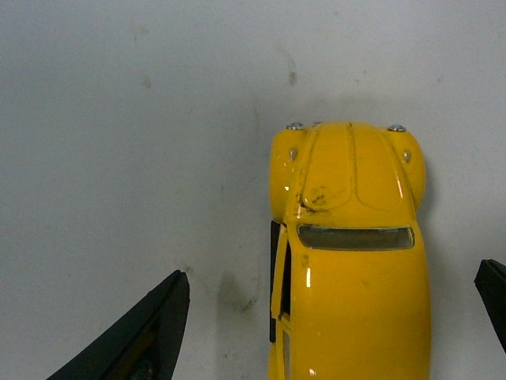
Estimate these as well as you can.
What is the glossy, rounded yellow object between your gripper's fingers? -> It is a toy car shaped like a classic Beetle.
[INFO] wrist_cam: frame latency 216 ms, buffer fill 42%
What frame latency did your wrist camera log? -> 216 ms
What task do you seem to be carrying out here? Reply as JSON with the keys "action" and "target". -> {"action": "reach for or pick up", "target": "toy car"}
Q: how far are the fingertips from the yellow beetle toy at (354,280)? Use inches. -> ~0.6 inches
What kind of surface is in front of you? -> A plain grey, slightly smudged surface
